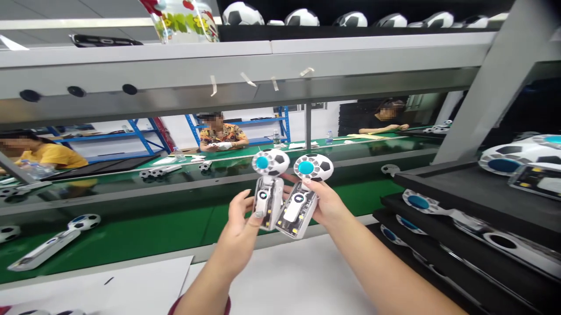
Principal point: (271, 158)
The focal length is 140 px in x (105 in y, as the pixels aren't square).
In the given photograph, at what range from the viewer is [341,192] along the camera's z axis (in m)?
0.73

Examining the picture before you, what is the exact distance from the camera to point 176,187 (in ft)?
2.16

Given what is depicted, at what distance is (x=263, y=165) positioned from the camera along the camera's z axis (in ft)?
0.75

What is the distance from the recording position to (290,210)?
0.714 feet

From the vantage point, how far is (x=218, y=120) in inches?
53.88

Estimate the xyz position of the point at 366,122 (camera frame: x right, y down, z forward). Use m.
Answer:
(1.216, -0.604, 1.767)

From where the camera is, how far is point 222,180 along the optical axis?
2.410 ft

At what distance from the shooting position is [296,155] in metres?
1.26

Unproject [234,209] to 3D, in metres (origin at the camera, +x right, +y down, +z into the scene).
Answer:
(-0.054, 0.098, 0.200)

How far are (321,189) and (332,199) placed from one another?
26 millimetres

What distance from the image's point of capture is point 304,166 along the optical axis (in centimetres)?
22.7

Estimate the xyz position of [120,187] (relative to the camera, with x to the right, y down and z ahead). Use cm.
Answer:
(-100.4, 25.7, 91.2)

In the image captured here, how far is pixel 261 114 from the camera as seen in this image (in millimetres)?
3333
